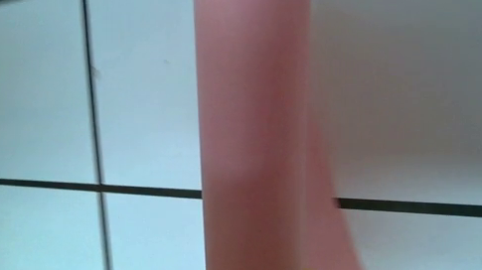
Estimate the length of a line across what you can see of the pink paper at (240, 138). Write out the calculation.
Real span ~ 1.2 cm
Edge pixels: (201, 138), (305, 138)
Span in the image = 305 - 201 = 104 px
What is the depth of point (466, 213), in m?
0.127
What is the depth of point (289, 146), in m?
0.044
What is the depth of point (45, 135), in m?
0.206
